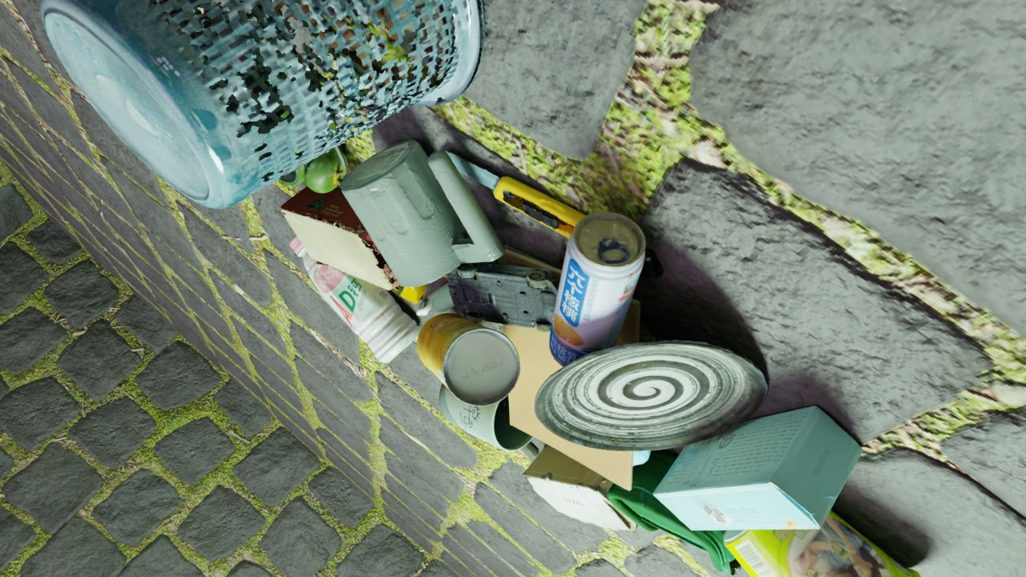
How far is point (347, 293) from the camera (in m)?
0.906
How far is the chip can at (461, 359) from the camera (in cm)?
73.6
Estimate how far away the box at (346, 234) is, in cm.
79.4
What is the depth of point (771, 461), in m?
0.565
